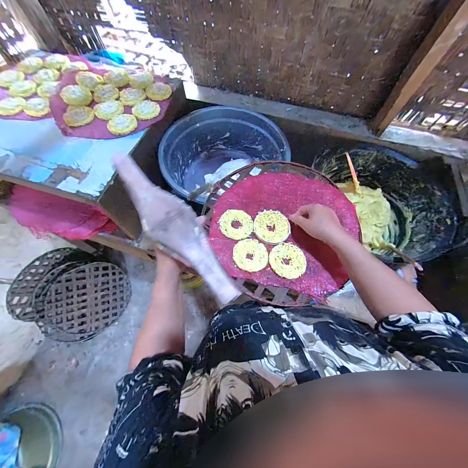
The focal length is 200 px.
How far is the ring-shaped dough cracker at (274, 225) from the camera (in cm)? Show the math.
Edge pixels: (253, 227), (290, 227)
Real size: about 9.0 cm
Apparent size = 290 - 253 = 37 px
Depth = focal length * real size / apparent size = 200 * 9.0 / 37 = 48.6 cm
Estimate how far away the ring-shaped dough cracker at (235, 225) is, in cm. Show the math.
Edge pixels: (218, 225), (253, 225)
Real size: about 8.5 cm
Apparent size = 253 - 218 = 35 px
Depth = focal length * real size / apparent size = 200 * 8.5 / 35 = 48.6 cm
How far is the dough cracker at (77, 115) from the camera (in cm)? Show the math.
Edge pixels: (63, 116), (95, 116)
Real size: about 9.6 cm
Apparent size = 95 - 63 = 32 px
Depth = focal length * real size / apparent size = 200 * 9.6 / 32 = 60.0 cm
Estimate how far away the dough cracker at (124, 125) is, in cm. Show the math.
Edge pixels: (106, 125), (138, 125)
Real size: about 9.1 cm
Apparent size = 138 - 106 = 32 px
Depth = focal length * real size / apparent size = 200 * 9.1 / 32 = 56.9 cm
